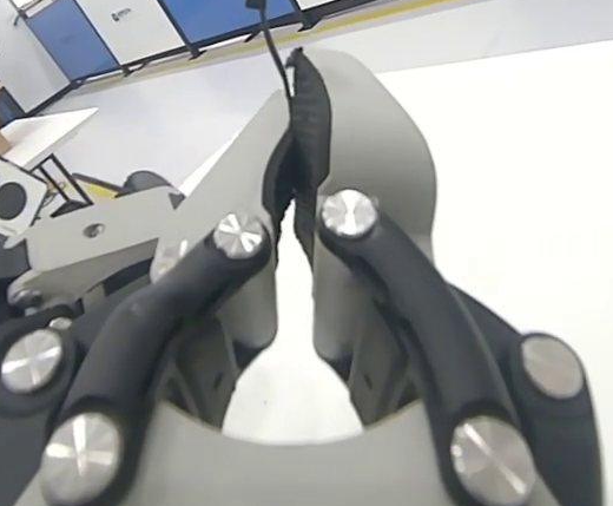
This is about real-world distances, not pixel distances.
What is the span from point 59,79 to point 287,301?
5.263 metres

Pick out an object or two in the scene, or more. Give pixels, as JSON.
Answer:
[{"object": "tie", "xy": [263, 21]}]

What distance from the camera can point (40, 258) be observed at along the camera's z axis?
0.562 ft

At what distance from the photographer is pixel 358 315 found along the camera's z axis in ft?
0.300

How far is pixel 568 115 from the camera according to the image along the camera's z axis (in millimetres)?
386

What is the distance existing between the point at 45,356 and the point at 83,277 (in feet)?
0.329

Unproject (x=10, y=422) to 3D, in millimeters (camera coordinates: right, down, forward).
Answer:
(-37, 20, 76)

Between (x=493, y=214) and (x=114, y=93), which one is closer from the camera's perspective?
(x=493, y=214)

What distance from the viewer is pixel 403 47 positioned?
2.199m

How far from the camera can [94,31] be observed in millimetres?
4307

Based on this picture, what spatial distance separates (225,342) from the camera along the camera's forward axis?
92mm

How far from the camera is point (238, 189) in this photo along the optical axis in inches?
3.94

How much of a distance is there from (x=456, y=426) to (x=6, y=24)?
219.52 inches

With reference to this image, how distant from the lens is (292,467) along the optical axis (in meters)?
0.070

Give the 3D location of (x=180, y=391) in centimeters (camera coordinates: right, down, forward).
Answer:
(-1.7, 1.8, 8.5)

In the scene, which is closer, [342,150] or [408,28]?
[342,150]

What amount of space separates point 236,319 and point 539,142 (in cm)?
36.1

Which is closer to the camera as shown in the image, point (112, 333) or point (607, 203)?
point (112, 333)
